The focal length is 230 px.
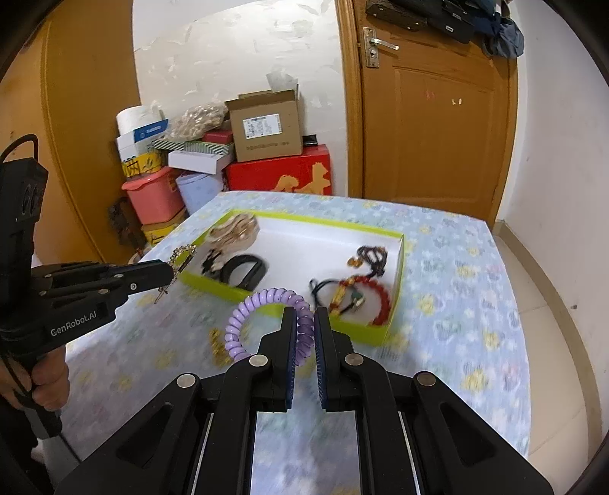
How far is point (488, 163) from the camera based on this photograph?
2.735 ft

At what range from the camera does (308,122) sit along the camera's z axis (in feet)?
2.798

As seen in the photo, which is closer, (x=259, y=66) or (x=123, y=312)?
(x=123, y=312)

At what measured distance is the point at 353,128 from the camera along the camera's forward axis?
0.841 meters

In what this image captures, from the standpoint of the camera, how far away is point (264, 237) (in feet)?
1.186

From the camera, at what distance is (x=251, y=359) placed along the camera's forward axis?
73 millimetres

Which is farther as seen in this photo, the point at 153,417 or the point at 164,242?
the point at 164,242

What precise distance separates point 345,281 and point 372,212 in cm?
18.5

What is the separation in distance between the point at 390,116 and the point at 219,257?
0.866 meters

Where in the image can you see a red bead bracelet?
[385, 301]

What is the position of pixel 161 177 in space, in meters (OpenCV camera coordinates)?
(-0.536, -0.297, 0.742)

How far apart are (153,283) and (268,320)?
13.0 cm

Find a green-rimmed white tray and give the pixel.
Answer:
(398, 267)

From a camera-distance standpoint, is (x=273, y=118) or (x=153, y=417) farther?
(x=273, y=118)

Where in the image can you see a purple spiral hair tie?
(251,316)

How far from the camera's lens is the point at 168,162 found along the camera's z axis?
27.94 inches

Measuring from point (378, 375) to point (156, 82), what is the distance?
1263mm

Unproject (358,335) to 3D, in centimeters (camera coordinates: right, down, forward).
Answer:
(5.1, 7.3, 20.2)

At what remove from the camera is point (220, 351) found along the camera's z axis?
21.3 cm

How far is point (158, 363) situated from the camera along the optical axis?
0.660 feet
